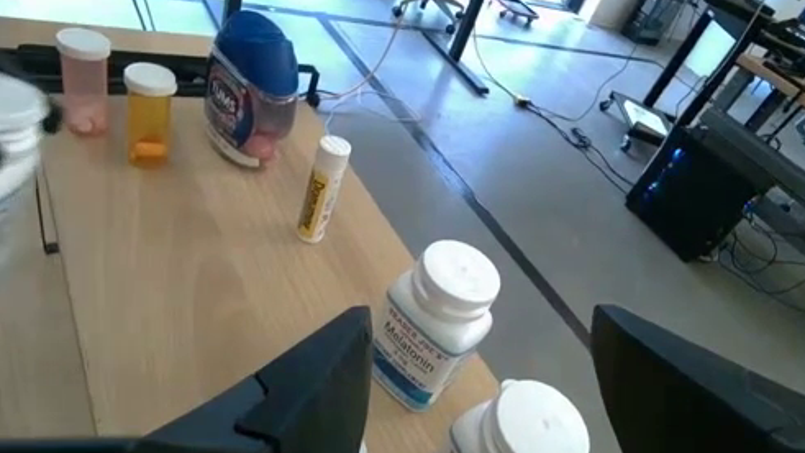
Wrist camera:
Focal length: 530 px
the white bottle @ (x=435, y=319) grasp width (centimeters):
4.9
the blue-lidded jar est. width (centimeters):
5.9
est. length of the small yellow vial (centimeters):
6.3
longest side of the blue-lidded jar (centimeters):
9.7
